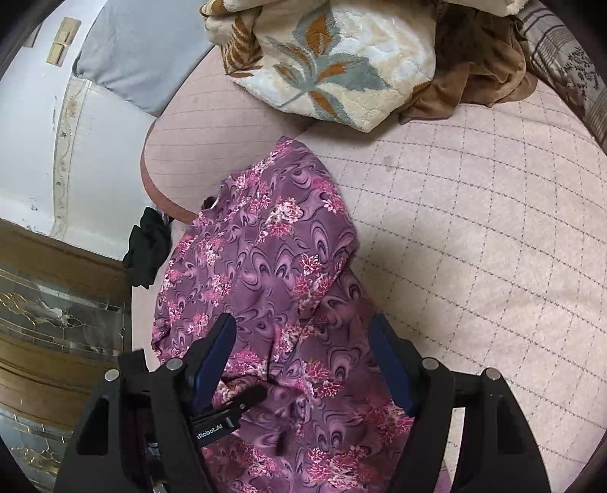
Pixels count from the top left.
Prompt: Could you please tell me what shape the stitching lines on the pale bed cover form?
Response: A grid of squares

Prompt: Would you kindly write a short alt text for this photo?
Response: A two-fingered gripper reaches towards a purple floral garment lying on a quilted bed.

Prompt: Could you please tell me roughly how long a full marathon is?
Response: About 42.2 kilometres

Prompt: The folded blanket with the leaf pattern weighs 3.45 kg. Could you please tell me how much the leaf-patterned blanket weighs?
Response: The leaf-patterned blanket weighs 3.45 kg.

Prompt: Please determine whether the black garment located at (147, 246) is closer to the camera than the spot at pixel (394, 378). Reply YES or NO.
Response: NO

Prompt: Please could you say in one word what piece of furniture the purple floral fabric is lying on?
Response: Bed

